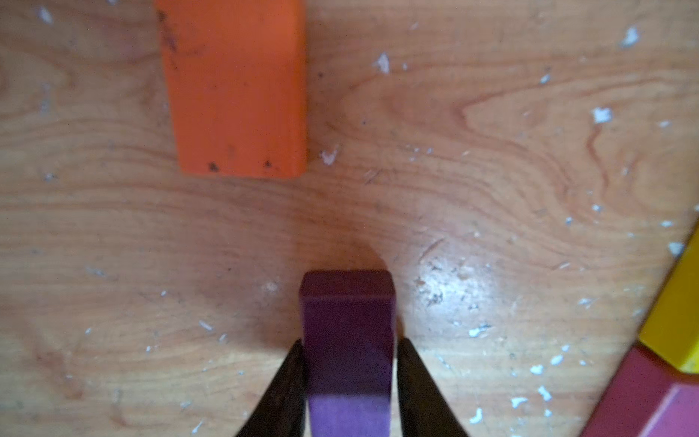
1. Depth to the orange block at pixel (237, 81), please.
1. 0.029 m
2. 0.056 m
2. 0.056 m
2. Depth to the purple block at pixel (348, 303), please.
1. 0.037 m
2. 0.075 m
2. 0.075 m
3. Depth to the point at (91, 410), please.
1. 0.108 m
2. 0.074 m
1. 0.108 m
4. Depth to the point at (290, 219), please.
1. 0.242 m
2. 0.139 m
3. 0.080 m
3. 0.080 m
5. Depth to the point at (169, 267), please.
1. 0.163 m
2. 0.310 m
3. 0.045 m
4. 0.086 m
4. 0.086 m
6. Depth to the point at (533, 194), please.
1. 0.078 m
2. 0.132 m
1. 0.078 m
